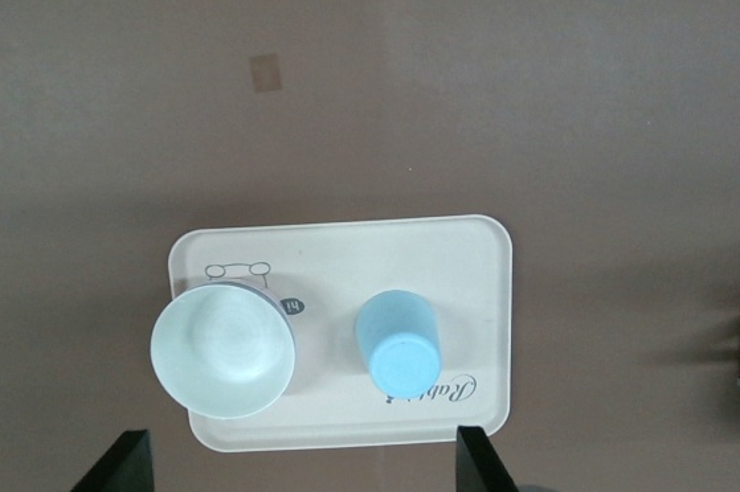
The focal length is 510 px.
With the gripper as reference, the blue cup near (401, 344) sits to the right.
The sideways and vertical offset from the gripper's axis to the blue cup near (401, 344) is 2.3 inches to the right and 1.4 inches down.
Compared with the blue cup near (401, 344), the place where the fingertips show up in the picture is lower.
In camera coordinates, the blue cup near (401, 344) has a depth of 15.4 inches.
